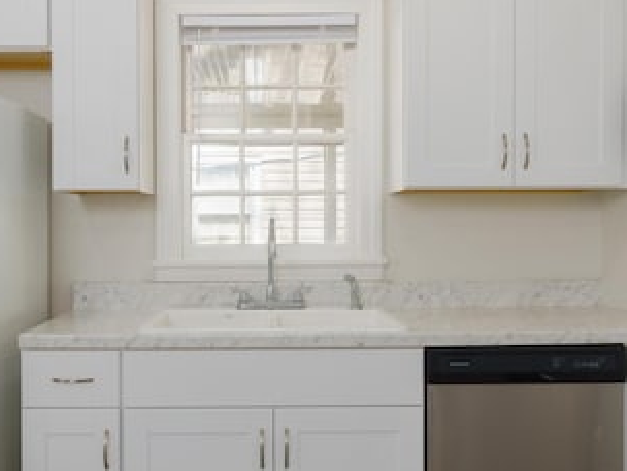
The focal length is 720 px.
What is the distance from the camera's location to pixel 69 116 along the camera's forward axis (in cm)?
257

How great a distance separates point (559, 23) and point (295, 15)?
1003mm

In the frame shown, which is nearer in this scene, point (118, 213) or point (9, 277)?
point (9, 277)

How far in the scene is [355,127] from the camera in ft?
9.89

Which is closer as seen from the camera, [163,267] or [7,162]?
[7,162]

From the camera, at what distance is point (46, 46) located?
8.46 feet

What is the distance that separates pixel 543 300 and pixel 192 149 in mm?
1576

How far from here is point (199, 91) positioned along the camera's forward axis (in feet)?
9.78

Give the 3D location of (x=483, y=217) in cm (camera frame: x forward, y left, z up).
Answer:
(304, -70, 7)

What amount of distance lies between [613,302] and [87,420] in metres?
2.07

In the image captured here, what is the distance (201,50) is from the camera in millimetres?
2950

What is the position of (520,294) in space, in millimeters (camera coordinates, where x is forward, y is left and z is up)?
(3017, -847, -242)

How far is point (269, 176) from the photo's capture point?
3.02m

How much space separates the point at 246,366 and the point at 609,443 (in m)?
1.19

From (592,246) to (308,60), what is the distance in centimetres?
141

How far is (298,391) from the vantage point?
2.28 meters

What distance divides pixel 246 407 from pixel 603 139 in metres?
1.61

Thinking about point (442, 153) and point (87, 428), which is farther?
point (442, 153)

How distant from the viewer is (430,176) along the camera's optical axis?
2.67m

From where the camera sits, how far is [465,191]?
2.87m

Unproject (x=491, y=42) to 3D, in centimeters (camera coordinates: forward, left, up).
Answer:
(267, -65, 70)
